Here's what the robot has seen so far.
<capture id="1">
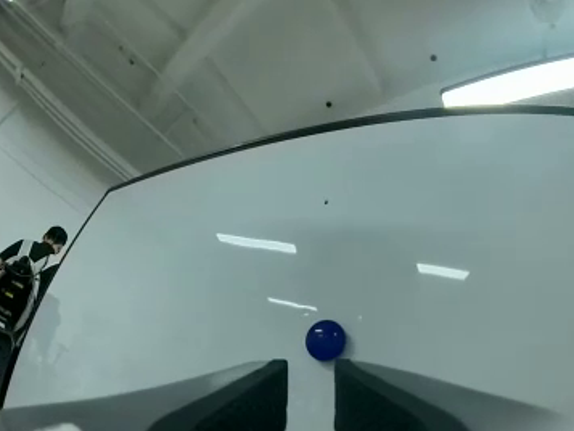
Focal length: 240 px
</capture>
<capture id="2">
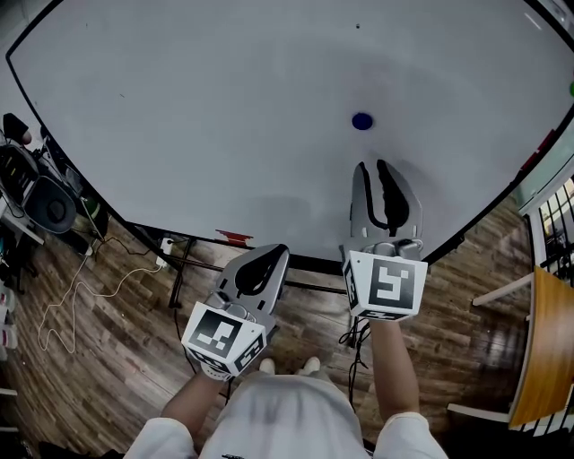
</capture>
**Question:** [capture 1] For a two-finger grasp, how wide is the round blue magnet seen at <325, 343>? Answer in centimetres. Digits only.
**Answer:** 2.9

